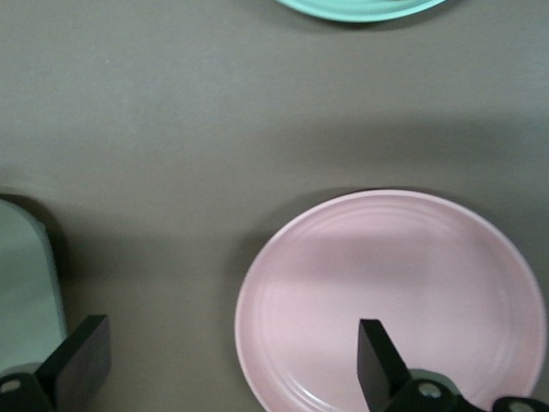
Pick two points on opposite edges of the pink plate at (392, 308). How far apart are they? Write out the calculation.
Actual size ~ 20.3 cm
Edges: (234, 336), (534, 279)
Apparent size = sqrt((534 - 234)**2 + (336 - 279)**2) = 305 px
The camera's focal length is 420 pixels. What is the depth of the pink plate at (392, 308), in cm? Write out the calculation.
Distance from the camera = focal length * actual size / apparent size = 420 * 20.3 / 305 = 28.0 cm
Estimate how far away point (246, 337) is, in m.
0.30
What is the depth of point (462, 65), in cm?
26.6
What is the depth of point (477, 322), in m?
0.29
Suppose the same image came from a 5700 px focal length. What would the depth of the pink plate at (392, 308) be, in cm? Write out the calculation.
Distance from the camera = focal length * actual size / apparent size = 5700 * 20.3 / 305 = 379.4 cm
